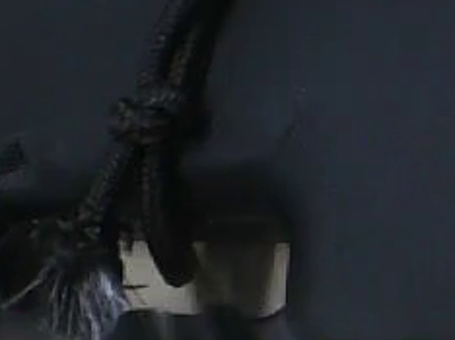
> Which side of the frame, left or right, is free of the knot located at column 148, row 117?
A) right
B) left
A)
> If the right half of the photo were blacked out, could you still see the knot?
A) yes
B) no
A)
